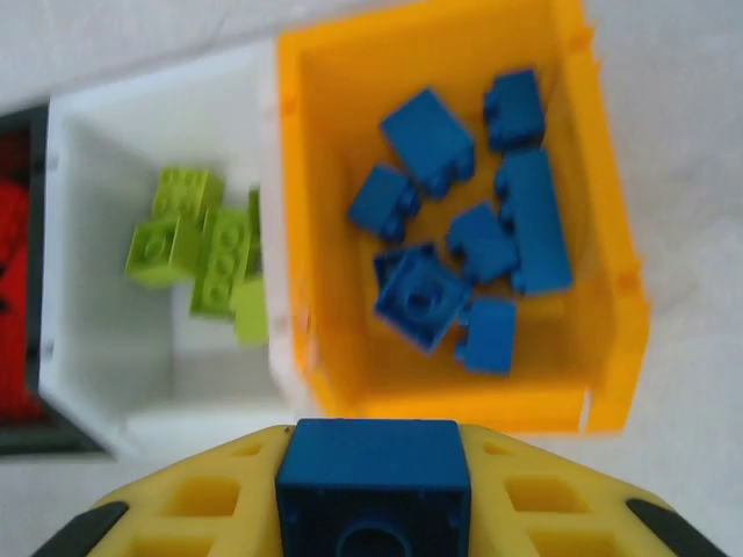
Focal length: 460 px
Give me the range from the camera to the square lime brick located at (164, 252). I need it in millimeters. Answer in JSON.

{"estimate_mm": 241}

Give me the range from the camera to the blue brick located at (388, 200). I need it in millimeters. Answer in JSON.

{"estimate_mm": 217}

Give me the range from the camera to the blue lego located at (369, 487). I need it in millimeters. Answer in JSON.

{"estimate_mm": 65}

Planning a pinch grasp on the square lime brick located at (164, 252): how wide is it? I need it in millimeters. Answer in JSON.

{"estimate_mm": 37}

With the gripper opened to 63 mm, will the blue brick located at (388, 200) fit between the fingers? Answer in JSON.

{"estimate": true}

